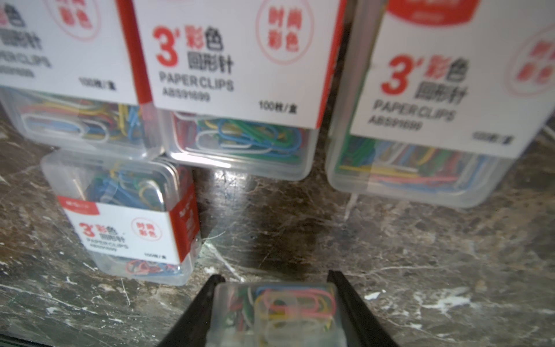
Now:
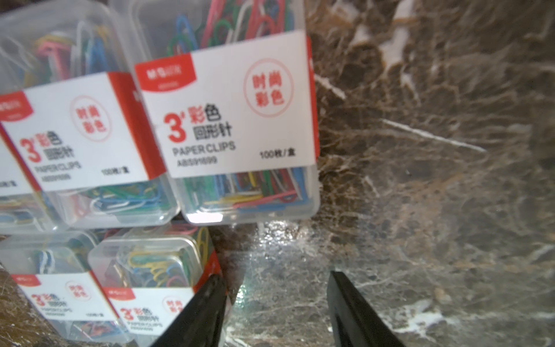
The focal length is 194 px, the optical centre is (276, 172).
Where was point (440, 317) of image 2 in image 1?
[467, 302]
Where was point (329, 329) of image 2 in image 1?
[366, 297]
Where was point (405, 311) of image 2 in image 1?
[441, 292]
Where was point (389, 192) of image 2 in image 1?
[498, 194]
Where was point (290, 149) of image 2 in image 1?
[507, 137]
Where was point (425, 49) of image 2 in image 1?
out of view
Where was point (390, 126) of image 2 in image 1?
[544, 132]
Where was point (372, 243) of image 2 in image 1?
[451, 234]
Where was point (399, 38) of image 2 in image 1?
out of view
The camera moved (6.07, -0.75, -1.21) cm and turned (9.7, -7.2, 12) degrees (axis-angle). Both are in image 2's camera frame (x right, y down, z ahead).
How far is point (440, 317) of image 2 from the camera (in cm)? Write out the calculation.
Same point in image 1: (467, 302)
Lens distortion: small, but non-square pixels can throw off triangulation
Estimated depth ≈ 10.6 cm
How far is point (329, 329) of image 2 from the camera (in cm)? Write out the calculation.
Same point in image 1: (366, 297)
Lens distortion: small, but non-square pixels can throw off triangulation
Estimated depth ≈ 12.1 cm
